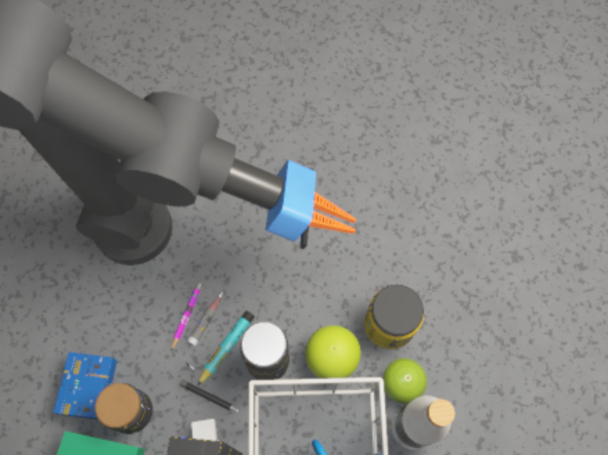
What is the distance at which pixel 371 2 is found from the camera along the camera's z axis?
50.90 inches

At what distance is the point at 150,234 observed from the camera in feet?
3.575

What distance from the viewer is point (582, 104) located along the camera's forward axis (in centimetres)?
121.9

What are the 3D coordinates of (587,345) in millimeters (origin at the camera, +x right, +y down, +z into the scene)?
(442, 183, 1068)

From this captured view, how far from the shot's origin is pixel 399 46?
1259 millimetres

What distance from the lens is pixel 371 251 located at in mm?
1120

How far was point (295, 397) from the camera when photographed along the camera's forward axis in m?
1.038

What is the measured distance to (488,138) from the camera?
3.914 feet

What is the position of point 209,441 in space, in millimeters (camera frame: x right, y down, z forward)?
(-99, 226, 733)

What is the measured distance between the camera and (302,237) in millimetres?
835

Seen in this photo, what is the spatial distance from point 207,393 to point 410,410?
0.315 meters

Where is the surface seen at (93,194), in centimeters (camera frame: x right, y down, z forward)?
(-27.6, -4.4, 90.6)

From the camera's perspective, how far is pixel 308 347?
1.010 meters

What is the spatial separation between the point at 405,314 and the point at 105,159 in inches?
18.10

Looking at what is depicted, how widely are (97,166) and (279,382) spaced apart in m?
0.364

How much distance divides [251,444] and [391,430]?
9.37 inches
